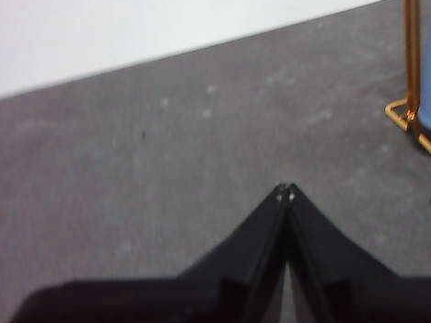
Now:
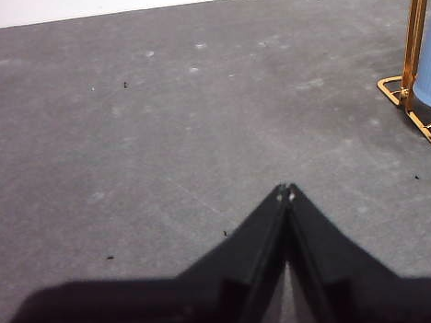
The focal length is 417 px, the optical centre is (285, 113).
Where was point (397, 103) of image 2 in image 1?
[405, 128]
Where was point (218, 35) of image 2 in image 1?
[228, 76]
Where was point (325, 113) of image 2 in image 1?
[336, 144]
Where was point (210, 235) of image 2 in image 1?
hidden
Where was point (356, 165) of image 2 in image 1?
[371, 194]
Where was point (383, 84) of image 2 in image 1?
[390, 109]
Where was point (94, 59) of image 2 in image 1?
[113, 112]
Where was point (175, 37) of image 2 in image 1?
[187, 82]
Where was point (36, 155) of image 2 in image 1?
[66, 213]
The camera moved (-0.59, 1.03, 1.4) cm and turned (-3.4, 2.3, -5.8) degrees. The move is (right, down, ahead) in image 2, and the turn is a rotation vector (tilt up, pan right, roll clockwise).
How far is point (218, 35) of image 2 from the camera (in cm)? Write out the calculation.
Same point in image 1: (228, 76)
Lens distortion: small
With the camera's turn undone = (228, 76) rotated by (3.4, -2.3, 5.8) degrees = (216, 44)
Parallax in y = 44 - 35 = 9 px, too small to triangulate
Depth ≈ 56.5 cm
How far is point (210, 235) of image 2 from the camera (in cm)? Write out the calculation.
Same point in image 1: hidden, so can't triangulate
Depth ≈ 26.8 cm
